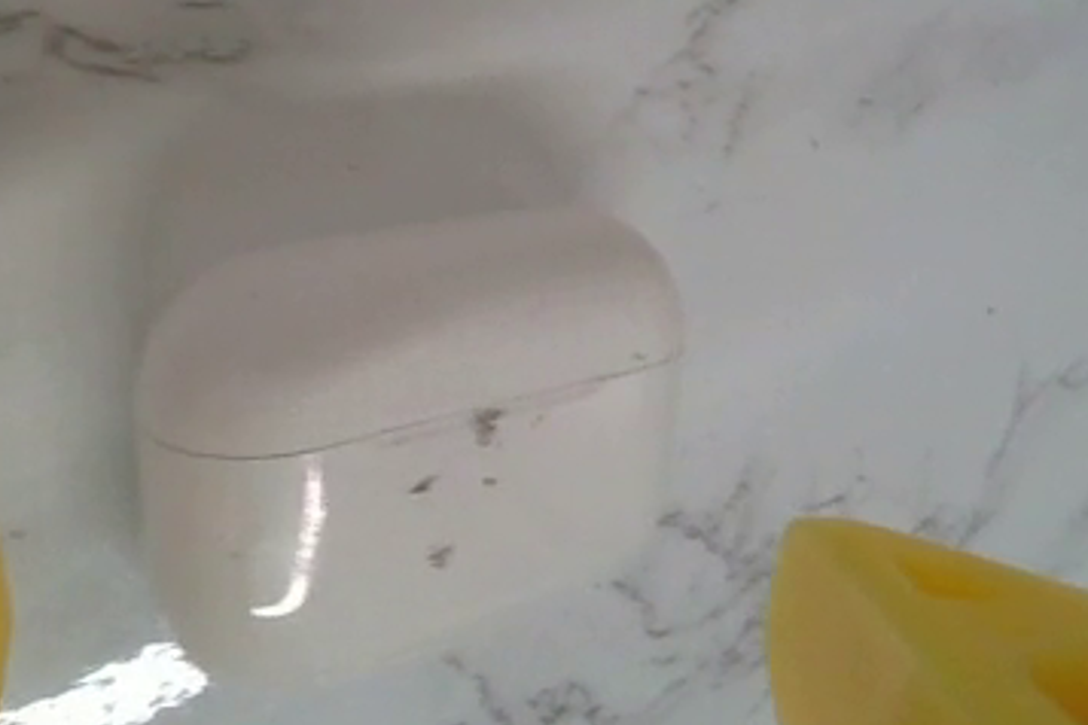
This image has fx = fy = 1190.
How much jaw opening does the lid require (centimetres)?
1.9 cm
Could you tell me how long the lid is in the real world (centimetres)?
5.5 cm
Compute the norm of the vector from the white charging case at column 403, row 431 to the lid at column 309, row 345. I need it in centimetres.
1.2 cm
